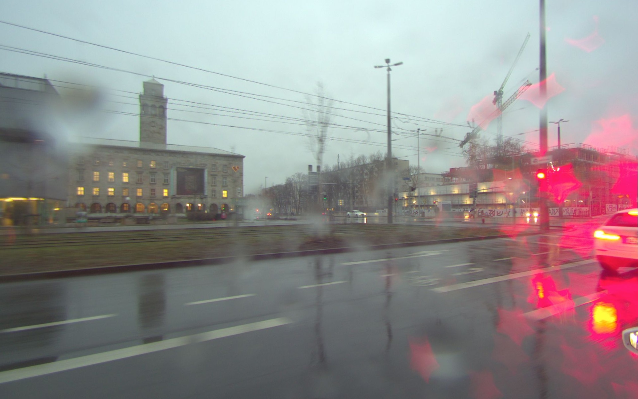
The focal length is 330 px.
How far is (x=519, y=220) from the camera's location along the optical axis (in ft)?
75.8

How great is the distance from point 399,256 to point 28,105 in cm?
3783

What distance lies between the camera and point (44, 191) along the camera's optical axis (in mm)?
30981

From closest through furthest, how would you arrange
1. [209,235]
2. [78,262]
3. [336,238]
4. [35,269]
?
[35,269], [78,262], [336,238], [209,235]

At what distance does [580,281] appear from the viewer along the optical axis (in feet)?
24.4

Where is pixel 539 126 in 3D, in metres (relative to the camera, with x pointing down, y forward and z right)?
(-4.30, 19.46, 12.95)

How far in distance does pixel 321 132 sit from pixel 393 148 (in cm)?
1743

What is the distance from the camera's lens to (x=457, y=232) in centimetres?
1480

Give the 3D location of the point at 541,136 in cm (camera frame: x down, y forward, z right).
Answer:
(-375, 1943, 1309)

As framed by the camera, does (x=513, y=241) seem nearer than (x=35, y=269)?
No

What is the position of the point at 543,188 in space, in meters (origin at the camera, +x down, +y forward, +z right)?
(-0.76, 19.57, 13.29)

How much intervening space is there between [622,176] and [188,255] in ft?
33.5

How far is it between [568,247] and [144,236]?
14.8 meters

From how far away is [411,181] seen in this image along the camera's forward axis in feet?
93.2

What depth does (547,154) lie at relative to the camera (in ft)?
63.1

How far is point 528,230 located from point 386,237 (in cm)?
900

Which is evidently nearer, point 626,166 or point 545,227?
point 626,166

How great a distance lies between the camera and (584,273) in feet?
24.4

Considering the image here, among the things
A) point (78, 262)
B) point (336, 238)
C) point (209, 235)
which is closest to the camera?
point (78, 262)

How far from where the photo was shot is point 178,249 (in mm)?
9843

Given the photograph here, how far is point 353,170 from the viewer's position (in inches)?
1067

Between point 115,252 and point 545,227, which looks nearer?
point 115,252

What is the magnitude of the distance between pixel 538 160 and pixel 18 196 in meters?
42.3
